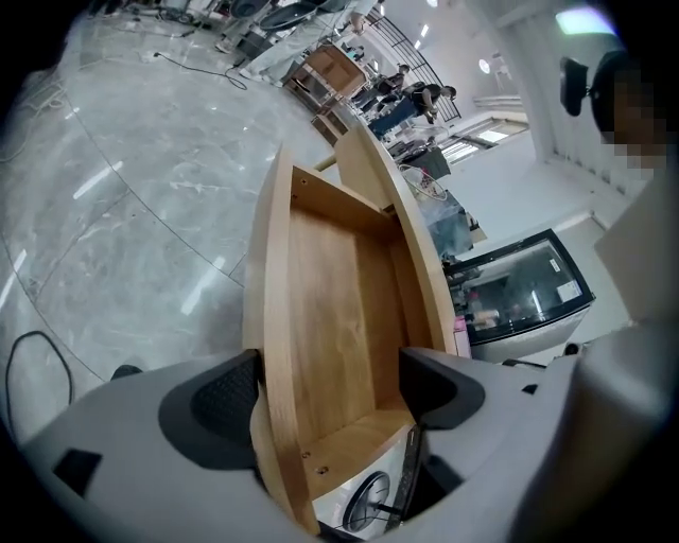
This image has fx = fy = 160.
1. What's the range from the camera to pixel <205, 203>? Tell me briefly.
Roughly 15.9 in from the viewpoint.
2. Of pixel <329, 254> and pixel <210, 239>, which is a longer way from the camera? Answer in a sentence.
I'd go with pixel <210, 239>.
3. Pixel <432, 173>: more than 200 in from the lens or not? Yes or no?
no
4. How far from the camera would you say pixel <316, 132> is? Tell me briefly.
50.6 in.
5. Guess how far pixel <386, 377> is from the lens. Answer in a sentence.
I'd say 9.4 in.
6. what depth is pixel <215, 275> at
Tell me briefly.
Roughly 15.2 in from the viewpoint.
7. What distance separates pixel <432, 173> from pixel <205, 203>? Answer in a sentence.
That's roughly 115.1 in.
